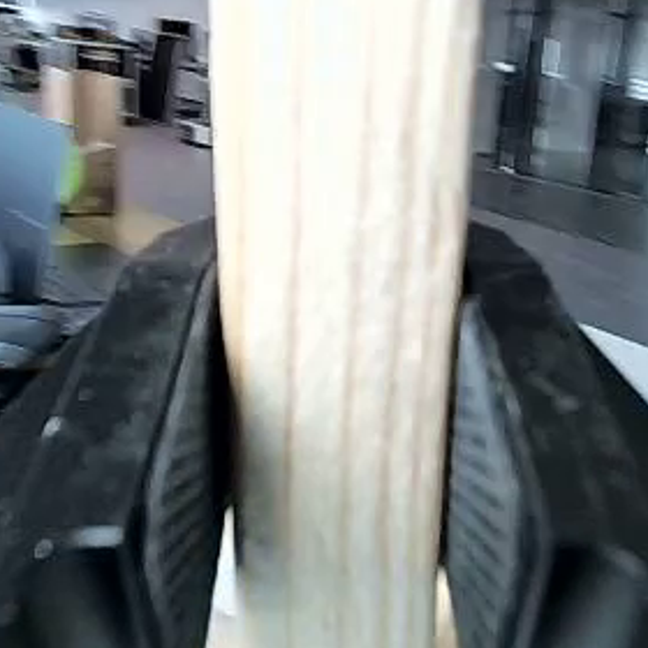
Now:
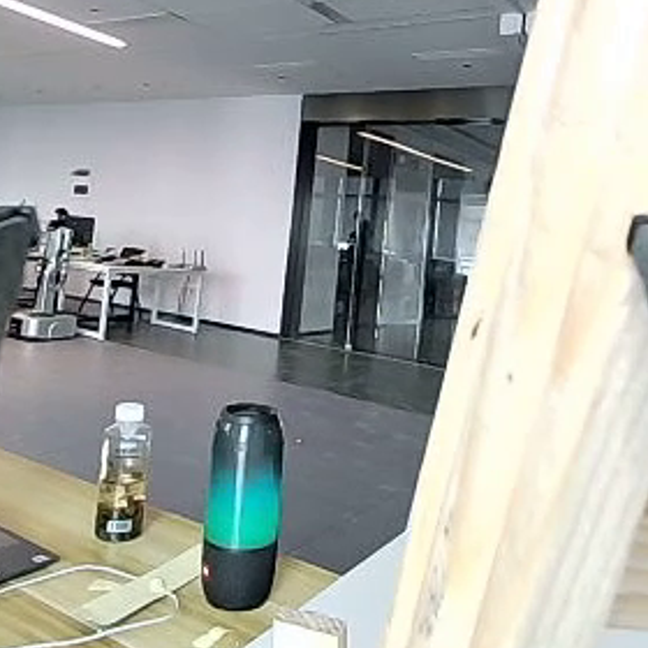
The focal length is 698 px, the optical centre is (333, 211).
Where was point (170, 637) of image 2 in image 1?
hidden
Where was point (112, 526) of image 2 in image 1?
hidden
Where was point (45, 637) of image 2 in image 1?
hidden
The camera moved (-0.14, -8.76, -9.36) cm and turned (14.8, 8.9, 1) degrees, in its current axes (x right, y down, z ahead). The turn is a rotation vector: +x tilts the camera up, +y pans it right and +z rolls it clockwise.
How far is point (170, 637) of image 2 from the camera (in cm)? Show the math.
Same point in image 1: hidden, so can't triangulate
Depth by eye ~ 75.3 cm
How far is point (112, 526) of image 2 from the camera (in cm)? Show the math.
Same point in image 1: hidden, so can't triangulate
Depth by eye ~ 97.0 cm
